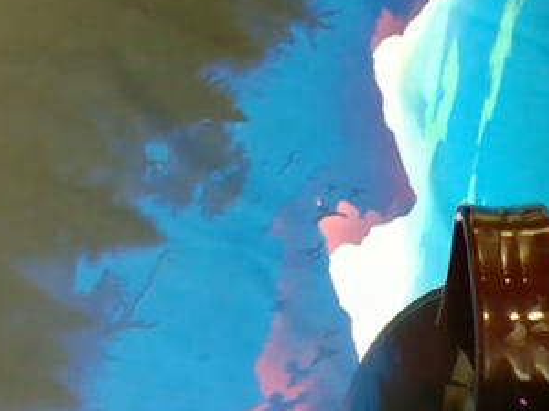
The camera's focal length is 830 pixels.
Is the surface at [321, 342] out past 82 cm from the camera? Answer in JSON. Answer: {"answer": false}
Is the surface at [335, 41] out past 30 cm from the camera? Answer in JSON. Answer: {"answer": true}
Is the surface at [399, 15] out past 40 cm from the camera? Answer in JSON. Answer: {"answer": true}
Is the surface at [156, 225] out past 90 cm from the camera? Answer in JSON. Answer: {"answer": false}
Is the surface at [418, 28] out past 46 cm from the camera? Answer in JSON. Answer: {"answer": true}
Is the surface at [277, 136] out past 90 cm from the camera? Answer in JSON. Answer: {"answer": false}
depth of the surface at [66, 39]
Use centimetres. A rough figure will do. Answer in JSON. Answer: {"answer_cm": 55}
